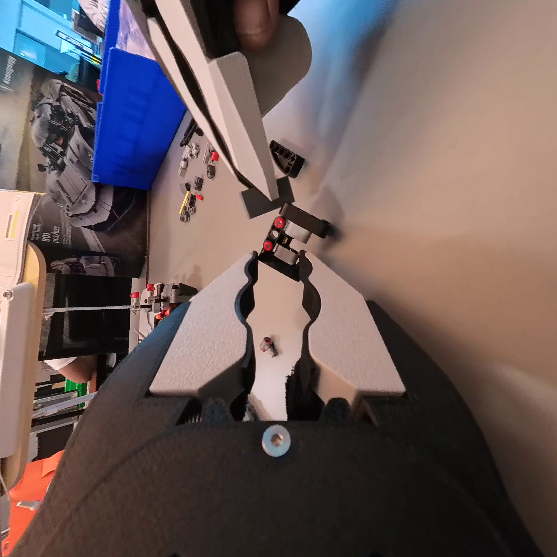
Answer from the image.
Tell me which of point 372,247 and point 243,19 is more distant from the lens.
point 372,247

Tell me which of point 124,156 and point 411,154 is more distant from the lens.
point 124,156

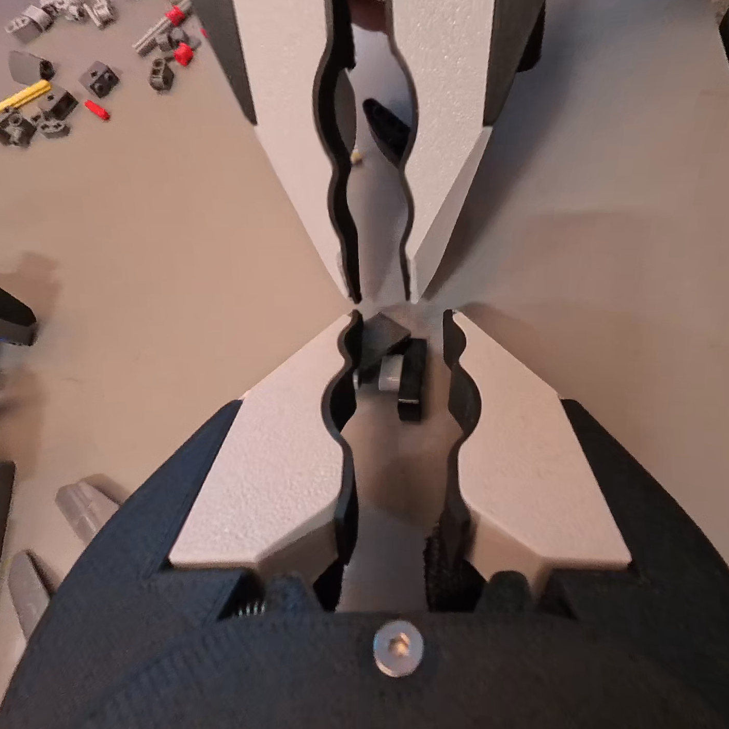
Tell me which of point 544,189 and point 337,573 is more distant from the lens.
point 544,189

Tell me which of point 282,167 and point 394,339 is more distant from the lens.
point 394,339

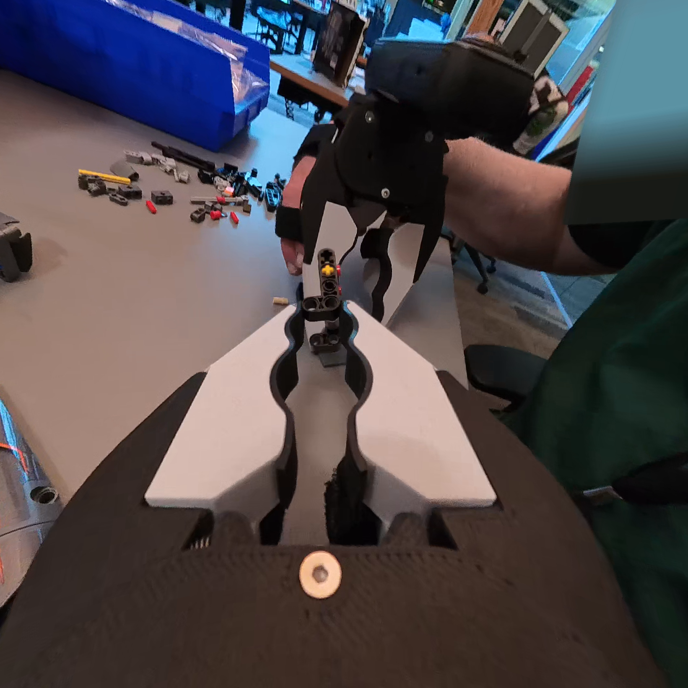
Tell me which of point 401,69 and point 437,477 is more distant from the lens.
point 401,69

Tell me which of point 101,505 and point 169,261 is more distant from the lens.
point 169,261

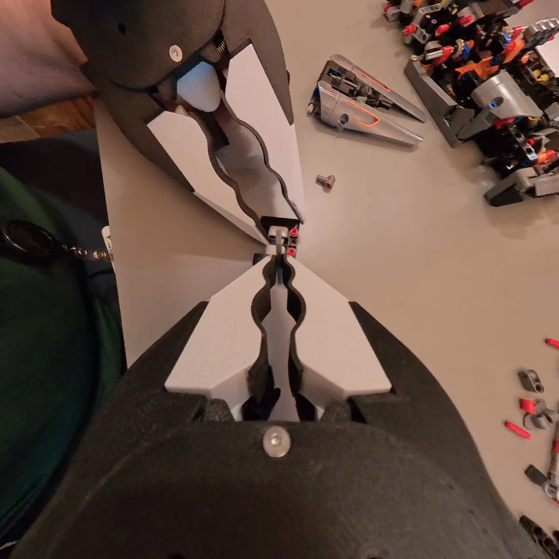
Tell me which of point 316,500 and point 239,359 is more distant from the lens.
point 239,359

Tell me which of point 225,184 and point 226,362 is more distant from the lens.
point 225,184

